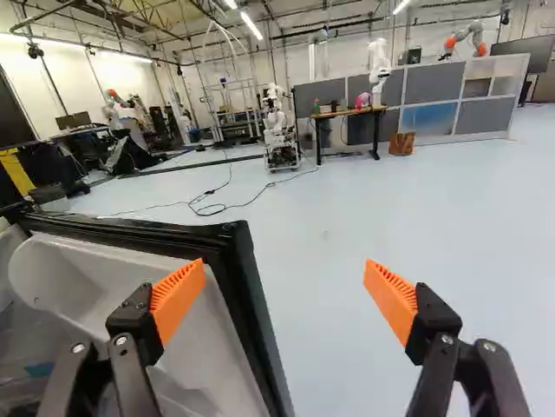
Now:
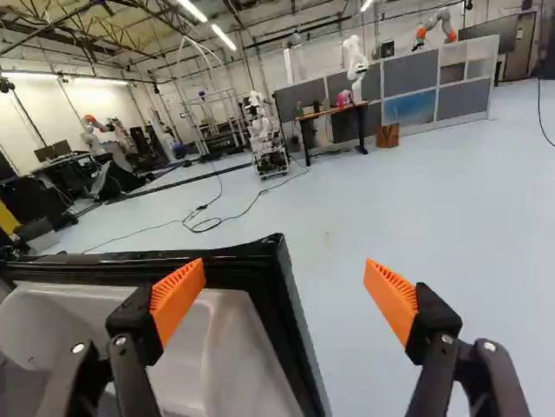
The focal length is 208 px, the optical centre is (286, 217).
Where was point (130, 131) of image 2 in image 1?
[149, 110]
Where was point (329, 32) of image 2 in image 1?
[357, 32]
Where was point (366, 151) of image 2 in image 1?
[378, 157]
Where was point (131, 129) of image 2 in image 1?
[150, 108]
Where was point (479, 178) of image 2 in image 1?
[487, 197]
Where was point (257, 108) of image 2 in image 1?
[274, 101]
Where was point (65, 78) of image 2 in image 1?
[92, 50]
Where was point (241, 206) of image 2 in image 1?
[247, 196]
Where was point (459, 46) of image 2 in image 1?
[486, 61]
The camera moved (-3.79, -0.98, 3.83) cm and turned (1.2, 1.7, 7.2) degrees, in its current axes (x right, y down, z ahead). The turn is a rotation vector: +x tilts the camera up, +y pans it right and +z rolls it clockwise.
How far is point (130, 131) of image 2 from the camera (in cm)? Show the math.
Match in image 1: (149, 110)
Lens distortion: small
Without the rotation = (149, 110) rotated by (-1.2, -1.7, -7.2) degrees = (129, 132)
Disparity in x = 129 − 130 = -1 px, too small to triangulate
Depth ≈ 661.5 cm
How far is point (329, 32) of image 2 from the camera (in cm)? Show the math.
Match in image 1: (357, 32)
Lens distortion: small
Without the rotation = (357, 32) rotated by (-1.2, -1.7, -7.2) degrees = (326, 34)
Disparity in x = 326 − 329 = -3 px, too small to triangulate
Depth ≈ 618.6 cm
